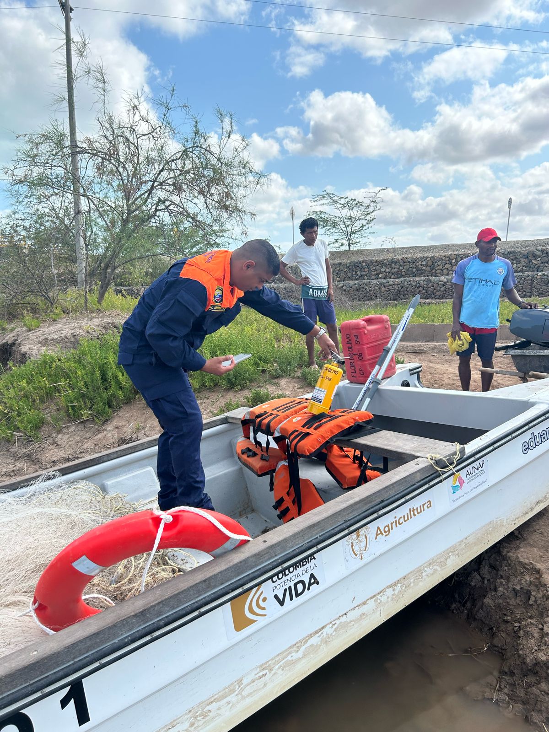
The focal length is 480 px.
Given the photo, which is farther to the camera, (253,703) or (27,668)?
(253,703)

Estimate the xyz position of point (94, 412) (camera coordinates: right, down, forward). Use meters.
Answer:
(-2.36, 0.62, 6.25)

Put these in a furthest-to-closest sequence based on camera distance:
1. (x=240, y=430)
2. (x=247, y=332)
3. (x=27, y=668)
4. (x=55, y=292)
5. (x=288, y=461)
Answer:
(x=55, y=292)
(x=247, y=332)
(x=240, y=430)
(x=288, y=461)
(x=27, y=668)

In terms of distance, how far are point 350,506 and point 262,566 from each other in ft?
1.51

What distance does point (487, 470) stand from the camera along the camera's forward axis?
8.11ft

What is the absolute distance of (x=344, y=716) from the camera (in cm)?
229

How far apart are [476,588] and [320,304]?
4016 millimetres

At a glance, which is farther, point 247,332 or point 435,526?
point 247,332

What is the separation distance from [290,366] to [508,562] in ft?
12.6

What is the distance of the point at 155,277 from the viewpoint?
37.0ft

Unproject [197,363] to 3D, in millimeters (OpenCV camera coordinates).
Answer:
(-379, -12, 2354)

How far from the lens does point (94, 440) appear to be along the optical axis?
588 cm

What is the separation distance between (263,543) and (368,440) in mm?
988

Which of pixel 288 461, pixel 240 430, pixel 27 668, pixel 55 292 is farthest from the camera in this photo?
pixel 55 292

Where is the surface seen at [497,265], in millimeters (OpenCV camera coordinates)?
(2189, -992, 4680)

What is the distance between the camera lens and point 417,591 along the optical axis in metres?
2.33

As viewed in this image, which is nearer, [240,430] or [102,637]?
[102,637]

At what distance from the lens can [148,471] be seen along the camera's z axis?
311 centimetres

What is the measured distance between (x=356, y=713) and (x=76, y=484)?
1882mm

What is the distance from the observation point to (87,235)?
1019 centimetres

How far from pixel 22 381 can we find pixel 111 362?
1.50 metres

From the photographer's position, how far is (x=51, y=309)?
10133 mm

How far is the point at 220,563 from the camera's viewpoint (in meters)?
1.64
